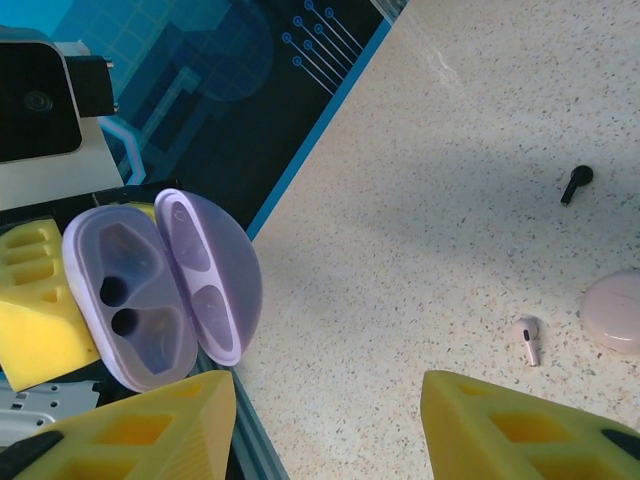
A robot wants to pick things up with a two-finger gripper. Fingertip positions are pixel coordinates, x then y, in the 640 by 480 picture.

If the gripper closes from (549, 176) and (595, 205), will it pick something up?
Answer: Yes

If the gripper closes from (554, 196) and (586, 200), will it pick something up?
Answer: Yes

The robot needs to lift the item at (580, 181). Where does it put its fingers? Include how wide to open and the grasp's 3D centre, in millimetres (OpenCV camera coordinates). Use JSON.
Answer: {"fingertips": [[554, 226], [593, 149]], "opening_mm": 71, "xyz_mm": [196, -44, 302]}

